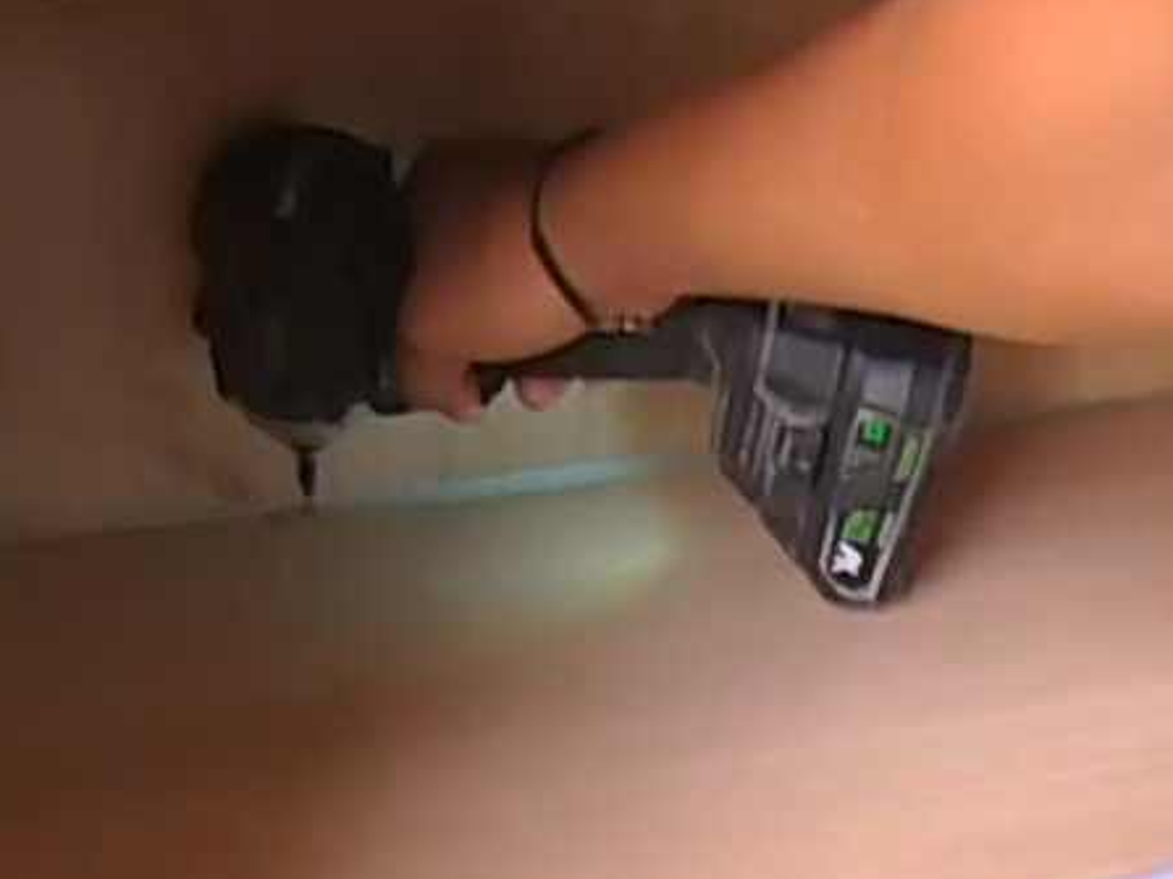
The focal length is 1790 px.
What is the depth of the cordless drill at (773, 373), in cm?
56.7
